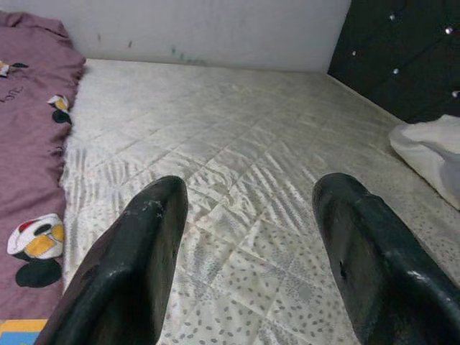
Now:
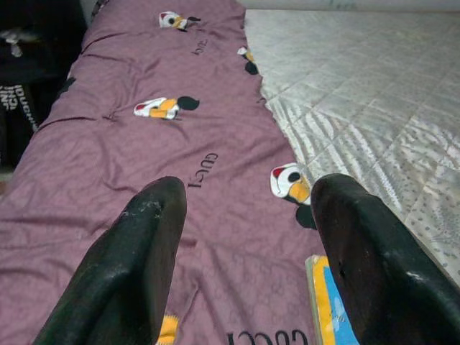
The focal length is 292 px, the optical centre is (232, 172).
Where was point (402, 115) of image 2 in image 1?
[200, 159]
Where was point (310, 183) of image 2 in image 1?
[70, 233]
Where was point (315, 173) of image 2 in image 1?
[83, 222]
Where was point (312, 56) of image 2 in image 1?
[141, 105]
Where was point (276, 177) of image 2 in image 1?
[20, 232]
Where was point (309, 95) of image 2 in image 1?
[117, 143]
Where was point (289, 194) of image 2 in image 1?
[24, 249]
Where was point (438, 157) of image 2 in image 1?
[219, 196]
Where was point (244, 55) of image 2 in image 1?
[53, 104]
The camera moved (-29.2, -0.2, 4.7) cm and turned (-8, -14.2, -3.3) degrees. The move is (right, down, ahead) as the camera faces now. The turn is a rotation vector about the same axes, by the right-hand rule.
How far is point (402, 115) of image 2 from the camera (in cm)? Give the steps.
Match in image 1: (200, 159)
Lens distortion: small
With the camera's turn undone = (200, 159) rotated by (8, 14.2, 3.3) degrees = (275, 118)
Shift in x = 275 - 402 = -127 px
Pixels from centre = 275 - 232 = 43 px
Depth = (focal length · move right - pixels from centre · move ahead) / shift = (292 · (-29.2) - 43 · 4.7) / (-127) = (-8526.4 - 202.1) / (-127) = -8728.5 / (-127) = 68.7 cm
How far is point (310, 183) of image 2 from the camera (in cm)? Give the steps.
Match in image 1: (70, 233)
Lens distortion: small
With the camera's turn undone = (70, 233) rotated by (8, 14.2, 3.3) degrees = (155, 181)
Shift in x = 155 - 310 = -155 px
Pixels from centre = 155 - 232 = -77 px
Depth = (focal length · move right - pixels from centre · move ahead) / shift = (292 · (-29.2) - (-77) · 4.7) / (-155) = (-8526.4 - (-361.9)) / (-155) = -8164.5 / (-155) = 52.7 cm
